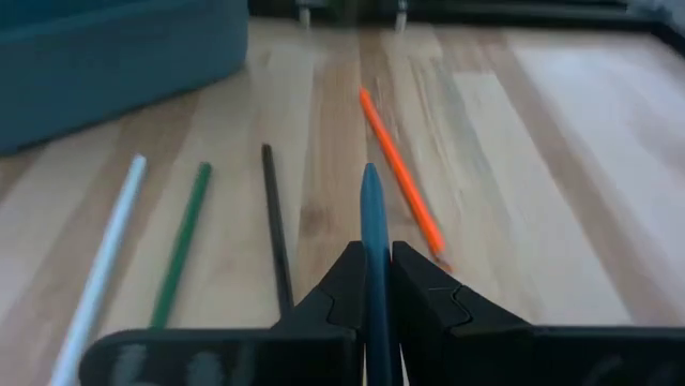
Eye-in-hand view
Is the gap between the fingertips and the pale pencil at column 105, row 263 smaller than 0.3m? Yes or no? yes
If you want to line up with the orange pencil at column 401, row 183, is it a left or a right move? right
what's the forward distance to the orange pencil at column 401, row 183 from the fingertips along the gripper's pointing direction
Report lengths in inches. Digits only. 4.8
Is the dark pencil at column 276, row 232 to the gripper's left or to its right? left
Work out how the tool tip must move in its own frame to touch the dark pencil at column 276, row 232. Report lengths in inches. left 1.9, down 1.4 and forward 3.2
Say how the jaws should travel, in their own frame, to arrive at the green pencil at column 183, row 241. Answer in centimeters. left 10.0, down 3.6 and forward 7.4
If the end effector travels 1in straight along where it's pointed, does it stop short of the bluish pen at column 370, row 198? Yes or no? no
